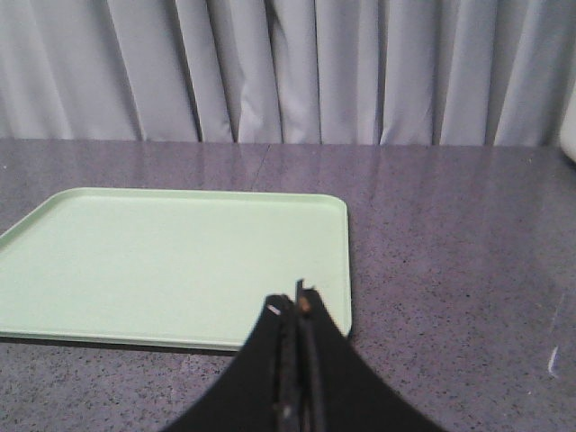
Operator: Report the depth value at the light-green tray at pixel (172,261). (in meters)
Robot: 0.447 meters
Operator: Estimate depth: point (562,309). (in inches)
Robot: 15.0 inches
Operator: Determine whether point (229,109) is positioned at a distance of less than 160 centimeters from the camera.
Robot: yes
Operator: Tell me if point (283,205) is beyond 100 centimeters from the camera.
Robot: no
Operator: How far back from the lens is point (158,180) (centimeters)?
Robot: 64.4 centimeters
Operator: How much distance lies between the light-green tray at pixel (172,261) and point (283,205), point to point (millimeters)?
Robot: 164 millimeters
